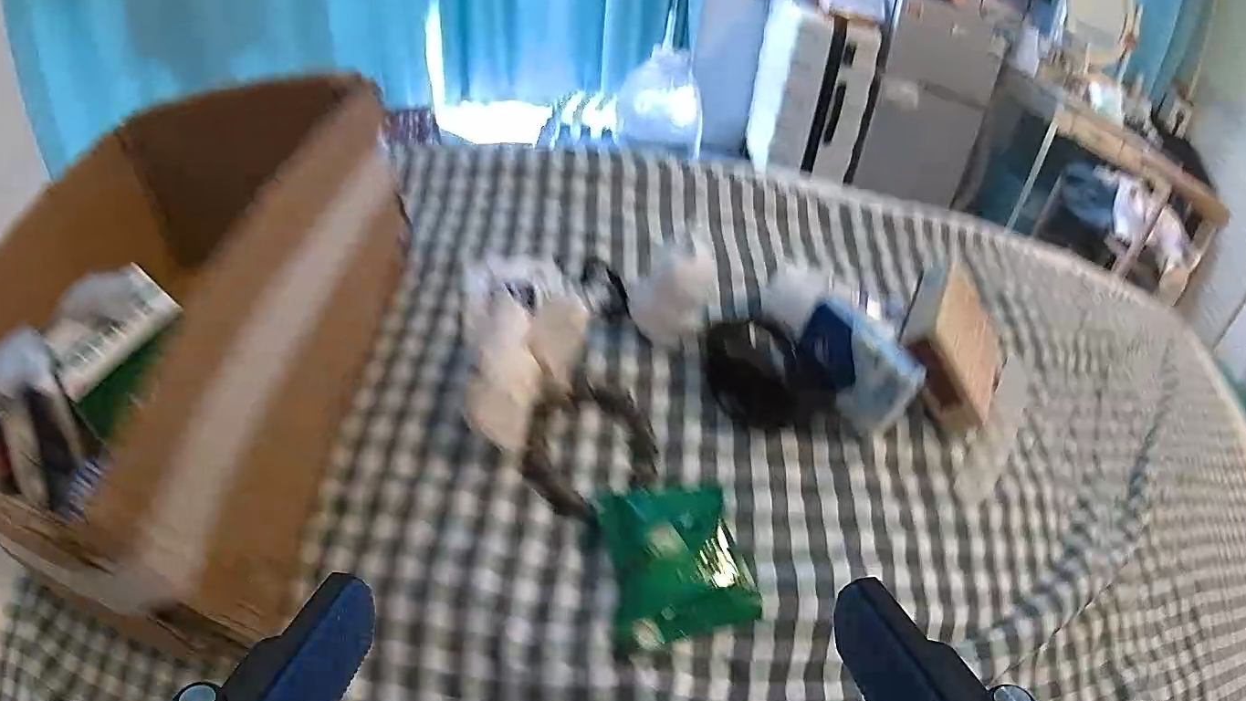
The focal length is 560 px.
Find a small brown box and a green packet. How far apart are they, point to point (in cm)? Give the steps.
Small brown box: at (958, 352), depth ≈ 26.8 cm
Green packet: at (675, 567), depth ≈ 22.6 cm
Gap in the image plane ≈ 19.6 cm
Depth gap = 26.8 - 22.6 = 4.2 cm
Total distance = √(gap in the image plane² + depth gap²) = √(19.6² + 4.2²) = 20.0 cm
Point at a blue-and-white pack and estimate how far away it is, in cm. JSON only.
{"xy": [867, 361], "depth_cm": 26.6}
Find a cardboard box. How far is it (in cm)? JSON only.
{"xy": [260, 380], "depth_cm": 17.8}
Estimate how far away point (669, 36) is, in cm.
155.5
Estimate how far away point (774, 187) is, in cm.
40.0
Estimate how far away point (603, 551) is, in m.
0.251
